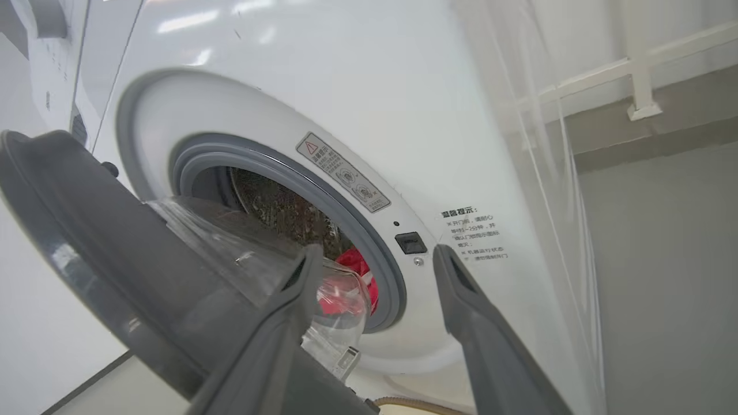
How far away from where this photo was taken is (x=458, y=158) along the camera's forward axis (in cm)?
15.2

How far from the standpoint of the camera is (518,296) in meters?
0.204

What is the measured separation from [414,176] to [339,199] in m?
0.093

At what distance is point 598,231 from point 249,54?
33.28 inches

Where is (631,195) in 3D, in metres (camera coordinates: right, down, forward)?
(0.702, -0.091, 0.719)

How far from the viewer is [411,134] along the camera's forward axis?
15.4 cm

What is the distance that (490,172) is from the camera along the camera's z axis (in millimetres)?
150

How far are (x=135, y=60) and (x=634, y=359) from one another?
775 mm

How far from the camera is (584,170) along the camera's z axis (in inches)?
33.85

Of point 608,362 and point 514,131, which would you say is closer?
point 514,131

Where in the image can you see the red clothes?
[358, 266]

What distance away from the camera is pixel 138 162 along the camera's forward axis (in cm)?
34.6

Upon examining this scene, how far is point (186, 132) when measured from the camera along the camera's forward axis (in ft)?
0.883

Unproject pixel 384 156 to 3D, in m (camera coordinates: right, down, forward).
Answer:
(0.011, -0.044, 0.171)

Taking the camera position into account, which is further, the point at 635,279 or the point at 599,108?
the point at 599,108

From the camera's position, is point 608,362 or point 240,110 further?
point 608,362

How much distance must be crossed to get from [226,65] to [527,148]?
0.190 m

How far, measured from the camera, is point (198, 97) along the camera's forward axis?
22.6 centimetres
